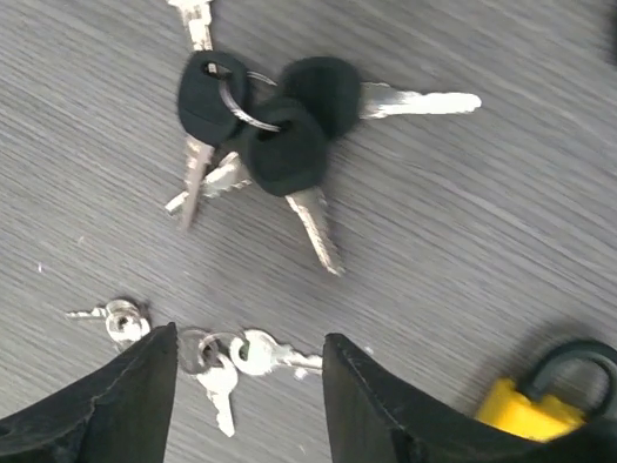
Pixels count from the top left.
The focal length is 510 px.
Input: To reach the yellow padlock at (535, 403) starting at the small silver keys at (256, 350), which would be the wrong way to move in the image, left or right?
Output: Left
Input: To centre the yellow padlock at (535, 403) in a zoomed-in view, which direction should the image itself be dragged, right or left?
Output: Left
